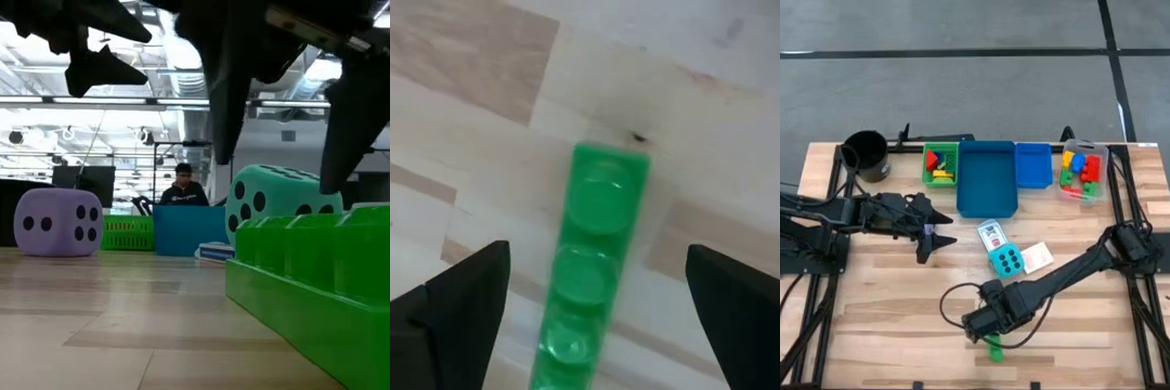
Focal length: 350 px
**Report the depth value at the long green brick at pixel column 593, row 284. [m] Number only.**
0.139

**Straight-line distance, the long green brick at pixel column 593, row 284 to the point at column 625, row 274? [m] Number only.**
0.039

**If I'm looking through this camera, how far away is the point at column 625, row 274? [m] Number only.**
0.174

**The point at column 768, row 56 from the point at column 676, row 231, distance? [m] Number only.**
0.079

